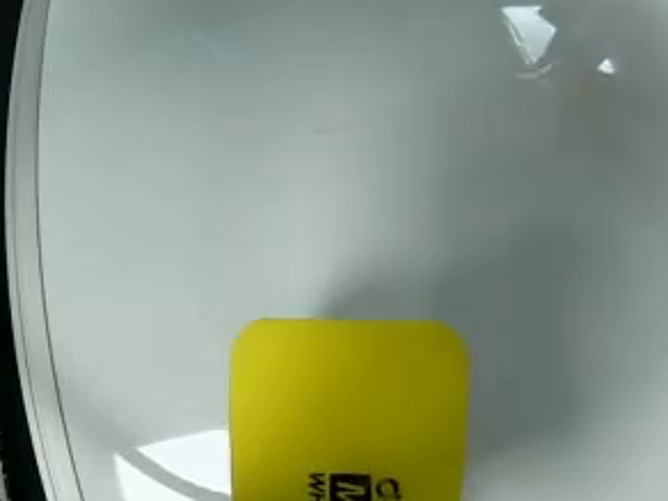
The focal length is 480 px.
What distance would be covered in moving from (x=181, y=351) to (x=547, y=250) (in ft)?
0.458

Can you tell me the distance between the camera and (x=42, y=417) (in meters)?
0.155

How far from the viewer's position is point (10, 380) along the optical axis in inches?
6.39

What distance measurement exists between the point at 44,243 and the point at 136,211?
4.3 cm

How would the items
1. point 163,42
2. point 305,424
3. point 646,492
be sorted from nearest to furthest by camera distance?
point 305,424 → point 646,492 → point 163,42

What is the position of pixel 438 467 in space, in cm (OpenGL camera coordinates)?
(2.0, -4.1, -8.3)

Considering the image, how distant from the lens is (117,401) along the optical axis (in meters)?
0.157

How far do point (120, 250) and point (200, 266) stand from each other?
33 millimetres

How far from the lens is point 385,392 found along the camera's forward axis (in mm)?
88

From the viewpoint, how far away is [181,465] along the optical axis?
152 mm

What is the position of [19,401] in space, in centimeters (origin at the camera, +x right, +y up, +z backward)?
(-13.0, -5.6, -16.0)

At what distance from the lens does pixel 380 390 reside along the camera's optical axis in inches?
3.46

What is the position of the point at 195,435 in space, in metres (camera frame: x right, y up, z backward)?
(-0.049, -0.063, -0.155)

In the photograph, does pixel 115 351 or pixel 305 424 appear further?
pixel 115 351

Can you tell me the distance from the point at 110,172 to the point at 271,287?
3.20 inches

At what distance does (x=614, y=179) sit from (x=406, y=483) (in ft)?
0.528

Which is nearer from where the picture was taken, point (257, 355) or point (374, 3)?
point (257, 355)

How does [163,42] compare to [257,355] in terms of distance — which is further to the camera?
[163,42]

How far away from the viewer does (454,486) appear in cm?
8.2

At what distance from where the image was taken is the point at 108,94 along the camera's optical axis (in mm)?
185

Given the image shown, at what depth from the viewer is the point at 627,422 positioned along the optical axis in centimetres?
15.6

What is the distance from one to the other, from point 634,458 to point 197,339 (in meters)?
0.176

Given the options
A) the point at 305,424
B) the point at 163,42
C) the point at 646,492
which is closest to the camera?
the point at 305,424
